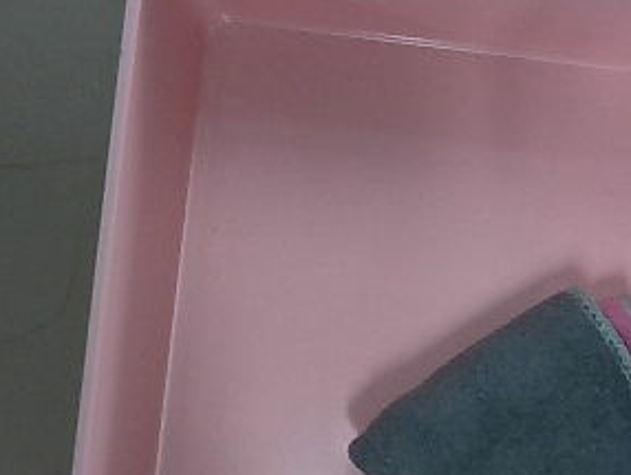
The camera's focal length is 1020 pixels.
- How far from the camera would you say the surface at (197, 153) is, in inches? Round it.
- 16 inches
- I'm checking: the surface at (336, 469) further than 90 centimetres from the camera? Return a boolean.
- False
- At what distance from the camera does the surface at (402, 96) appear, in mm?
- 409 millimetres
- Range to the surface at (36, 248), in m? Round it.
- 0.41 metres
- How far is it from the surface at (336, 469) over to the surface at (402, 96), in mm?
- 153 millimetres
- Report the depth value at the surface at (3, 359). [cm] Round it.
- 42 centimetres
